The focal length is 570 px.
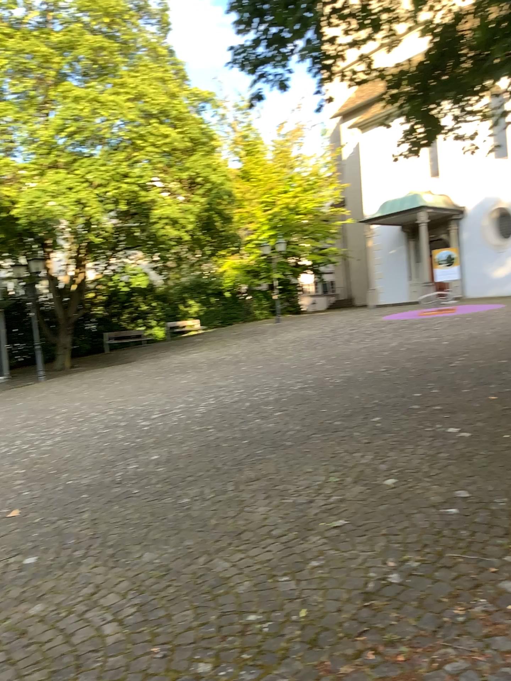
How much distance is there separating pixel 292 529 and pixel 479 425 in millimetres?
2397

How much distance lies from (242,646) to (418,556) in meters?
1.00

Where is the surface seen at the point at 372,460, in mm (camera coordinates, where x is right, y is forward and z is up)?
(911, 4359, -981)

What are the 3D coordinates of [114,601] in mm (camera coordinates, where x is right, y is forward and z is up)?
(-692, 2799, -1328)

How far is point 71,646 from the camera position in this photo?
8.06 ft

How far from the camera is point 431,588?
245 centimetres

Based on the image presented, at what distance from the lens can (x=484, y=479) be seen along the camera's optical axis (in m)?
3.65

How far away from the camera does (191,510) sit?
3.85 m

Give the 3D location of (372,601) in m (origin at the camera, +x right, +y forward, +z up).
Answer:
(0.51, 2.42, -1.15)

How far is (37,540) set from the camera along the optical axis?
3.75m

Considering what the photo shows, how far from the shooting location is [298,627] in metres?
2.31

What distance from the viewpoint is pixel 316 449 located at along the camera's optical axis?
15.9 ft

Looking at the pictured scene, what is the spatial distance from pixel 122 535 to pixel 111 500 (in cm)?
71

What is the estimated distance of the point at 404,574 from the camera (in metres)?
2.59

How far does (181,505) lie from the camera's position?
3.98 metres
